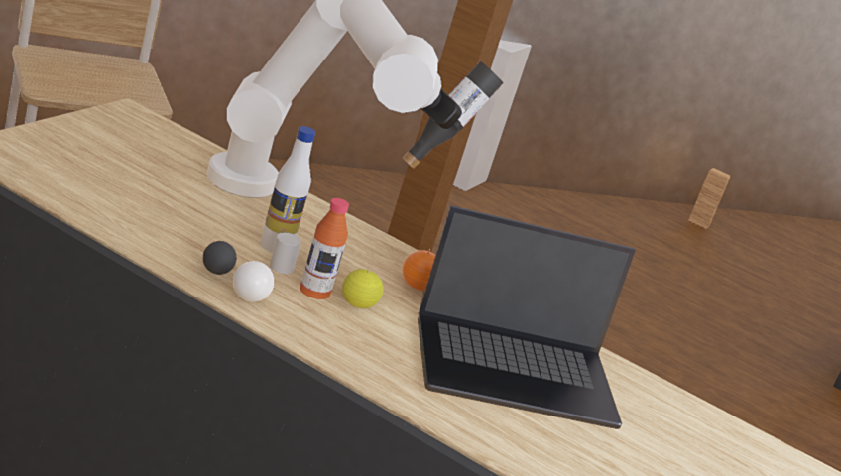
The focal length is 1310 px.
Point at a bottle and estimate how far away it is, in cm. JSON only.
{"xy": [325, 252], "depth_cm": 217.7}
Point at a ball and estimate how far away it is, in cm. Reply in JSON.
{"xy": [219, 257], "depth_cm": 216.1}
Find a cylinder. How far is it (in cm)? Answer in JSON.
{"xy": [285, 253], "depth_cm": 224.4}
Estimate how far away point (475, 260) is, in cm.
221.8
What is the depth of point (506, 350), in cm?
221.6
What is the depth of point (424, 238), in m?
4.102
